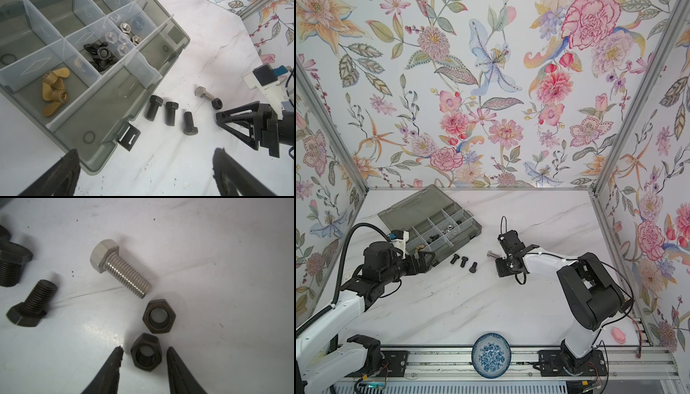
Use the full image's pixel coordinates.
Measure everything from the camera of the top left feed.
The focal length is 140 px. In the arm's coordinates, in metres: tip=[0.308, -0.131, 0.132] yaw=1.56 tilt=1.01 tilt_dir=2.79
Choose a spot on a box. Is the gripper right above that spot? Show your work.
Box: at (101, 112)
Going straight down, the gripper lands at: (114, 156)
Error right in the image ≈ -0.011 m
Error up in the image ≈ 0.054 m
Image right, in the arm's axes = (cos(yaw), sin(yaw)) = (cos(1.56), sin(1.56)) = (0.011, 1.000)
Image up, in the arm's axes = (-sin(yaw), cos(yaw)) = (-1.000, 0.011)
Move = error right × image right + error up × image up = -0.011 × (0.011, 1.000) + 0.054 × (-1.000, 0.011) = (-0.054, -0.010) m
Target = tip + move = (0.308, -0.131) + (-0.054, -0.010) = (0.254, -0.141) m
Length of the move = √((-0.054)² + (-0.010)²) = 0.055 m
Lined up (within 0.02 m)? 0.055 ≥ 0.02, so no
